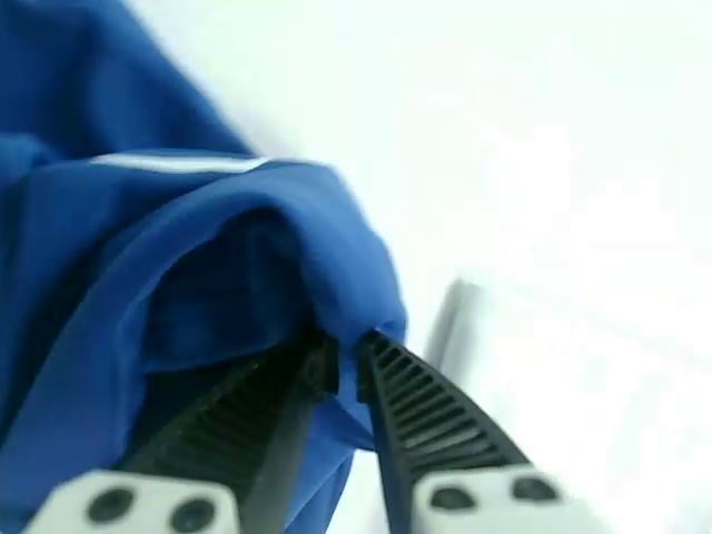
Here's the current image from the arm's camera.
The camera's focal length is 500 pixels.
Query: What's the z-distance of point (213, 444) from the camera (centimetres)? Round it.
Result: 9
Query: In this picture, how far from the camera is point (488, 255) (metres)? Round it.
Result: 0.23
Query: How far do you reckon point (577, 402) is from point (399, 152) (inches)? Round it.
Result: 5
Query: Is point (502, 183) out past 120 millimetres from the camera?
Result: Yes
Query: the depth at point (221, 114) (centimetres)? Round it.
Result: 20
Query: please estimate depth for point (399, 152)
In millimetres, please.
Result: 218
